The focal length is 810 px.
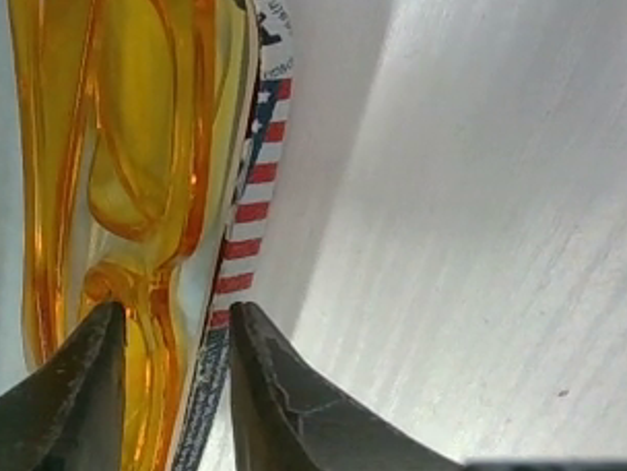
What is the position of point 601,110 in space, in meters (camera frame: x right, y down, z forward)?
(0.049, -0.021, 0.146)

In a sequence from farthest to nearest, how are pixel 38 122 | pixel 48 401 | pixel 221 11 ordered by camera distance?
1. pixel 38 122
2. pixel 221 11
3. pixel 48 401

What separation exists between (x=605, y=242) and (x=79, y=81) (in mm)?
101

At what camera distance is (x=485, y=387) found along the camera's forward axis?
7.12 inches

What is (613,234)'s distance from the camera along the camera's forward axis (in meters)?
0.156

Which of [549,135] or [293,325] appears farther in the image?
[293,325]

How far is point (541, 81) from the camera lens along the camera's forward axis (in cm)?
14.7

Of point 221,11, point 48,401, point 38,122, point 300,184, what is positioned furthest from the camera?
point 300,184

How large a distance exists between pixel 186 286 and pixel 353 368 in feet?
0.180

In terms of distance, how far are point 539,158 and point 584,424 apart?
60mm

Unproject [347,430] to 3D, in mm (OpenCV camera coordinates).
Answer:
(3, 21, 88)

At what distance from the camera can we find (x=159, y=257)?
151 millimetres

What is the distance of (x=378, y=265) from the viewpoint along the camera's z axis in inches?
6.86

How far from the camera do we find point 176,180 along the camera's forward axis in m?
0.141

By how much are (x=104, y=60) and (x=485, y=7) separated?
0.067 meters

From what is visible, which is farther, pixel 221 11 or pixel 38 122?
pixel 38 122

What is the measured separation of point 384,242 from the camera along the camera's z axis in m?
0.172

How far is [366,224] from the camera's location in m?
0.171

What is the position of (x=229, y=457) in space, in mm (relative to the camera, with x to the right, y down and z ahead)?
(-23, 60, 218)

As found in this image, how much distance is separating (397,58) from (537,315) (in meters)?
0.059

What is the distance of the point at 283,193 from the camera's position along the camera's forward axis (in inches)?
6.82

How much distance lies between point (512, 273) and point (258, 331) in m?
0.063

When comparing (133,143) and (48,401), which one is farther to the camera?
(133,143)
